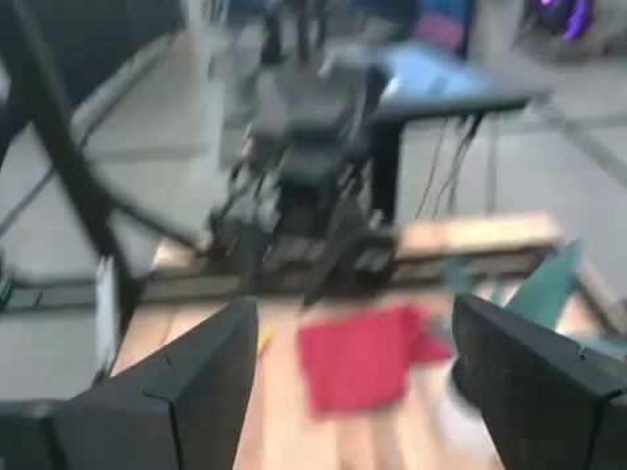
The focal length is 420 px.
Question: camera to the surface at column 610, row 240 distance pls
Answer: 2.08m

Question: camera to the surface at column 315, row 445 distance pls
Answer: 0.52m

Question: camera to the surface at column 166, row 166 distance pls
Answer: 2.94m

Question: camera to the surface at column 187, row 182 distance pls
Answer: 2.75m

